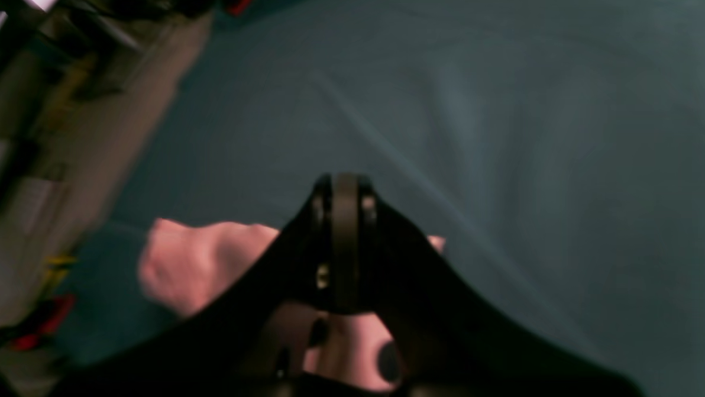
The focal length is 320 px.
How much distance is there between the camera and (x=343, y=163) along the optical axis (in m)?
0.286

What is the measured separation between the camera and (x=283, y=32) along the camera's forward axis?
45.1 cm

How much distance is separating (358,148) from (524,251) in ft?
0.510

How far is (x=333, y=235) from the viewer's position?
0.294 ft

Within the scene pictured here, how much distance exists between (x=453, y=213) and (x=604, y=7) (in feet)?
0.593

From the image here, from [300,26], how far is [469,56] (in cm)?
26.2

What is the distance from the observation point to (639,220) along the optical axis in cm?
16.1

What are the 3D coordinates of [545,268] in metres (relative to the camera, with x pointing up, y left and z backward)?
(-0.038, -0.104, -0.173)

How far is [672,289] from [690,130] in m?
0.087

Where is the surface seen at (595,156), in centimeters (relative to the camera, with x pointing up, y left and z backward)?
(2.4, -14.0, -18.6)

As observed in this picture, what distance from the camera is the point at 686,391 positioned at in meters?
0.126

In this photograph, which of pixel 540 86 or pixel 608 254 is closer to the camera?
pixel 608 254

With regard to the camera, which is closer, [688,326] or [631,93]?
[688,326]

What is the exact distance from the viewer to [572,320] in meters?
0.157

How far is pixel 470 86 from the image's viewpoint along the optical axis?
0.254 m

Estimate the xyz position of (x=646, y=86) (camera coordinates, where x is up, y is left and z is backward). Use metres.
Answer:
(0.066, -0.172, -0.189)

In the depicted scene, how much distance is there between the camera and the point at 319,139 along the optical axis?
1.037 ft

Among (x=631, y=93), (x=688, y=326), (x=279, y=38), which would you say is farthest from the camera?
(x=279, y=38)

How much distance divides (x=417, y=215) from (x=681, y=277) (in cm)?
13.4

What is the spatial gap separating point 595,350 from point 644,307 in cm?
2.9

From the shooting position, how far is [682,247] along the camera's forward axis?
148mm

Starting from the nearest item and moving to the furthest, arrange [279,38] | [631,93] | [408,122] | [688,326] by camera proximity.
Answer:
1. [688,326]
2. [631,93]
3. [408,122]
4. [279,38]

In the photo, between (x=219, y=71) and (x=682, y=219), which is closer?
(x=682, y=219)
